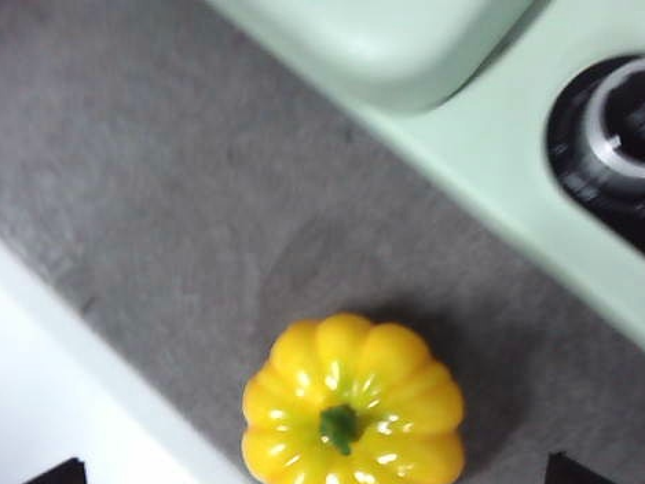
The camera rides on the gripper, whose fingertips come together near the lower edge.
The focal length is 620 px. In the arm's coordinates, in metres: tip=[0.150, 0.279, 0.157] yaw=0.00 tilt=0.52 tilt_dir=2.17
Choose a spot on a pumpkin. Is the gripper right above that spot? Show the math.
Pumpkin: at (352, 425)
Where the gripper would land: (395, 432)
Gap right in the image ≈ -0.014 m
Gap up in the image ≈ 0.002 m
Image right, in the arm's axes = (cos(yaw), sin(yaw)) = (cos(0.00), sin(0.00)) = (1.000, 0.000)
Image up, in the arm's axes = (-sin(yaw), cos(yaw)) = (0.000, 1.000)
Move = gap right · image right + gap up · image up = -0.014 · (1.000, 0.000) + 0.002 · (0.000, 1.000) = (-0.014, 0.002) m
New position = tip + move = (0.150, 0.279) + (-0.014, 0.002) = (0.136, 0.281) m
Distance to move = √((-0.014)² + 0.002²) = 0.014 m
Lined up (within 0.02 m)? 0.014 < 0.02, so yes
